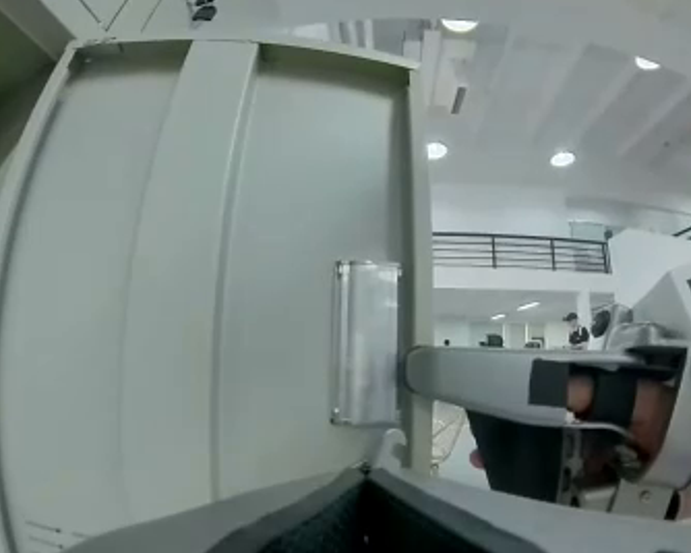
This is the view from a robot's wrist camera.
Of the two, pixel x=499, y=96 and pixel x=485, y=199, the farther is pixel x=485, y=199.
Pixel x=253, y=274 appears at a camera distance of 0.2m.
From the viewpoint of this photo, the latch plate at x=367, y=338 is 0.2m away.
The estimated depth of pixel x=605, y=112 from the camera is 4.1m.
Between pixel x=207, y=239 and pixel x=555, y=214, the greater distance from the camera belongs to pixel x=555, y=214.
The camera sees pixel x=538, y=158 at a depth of 5.4m.
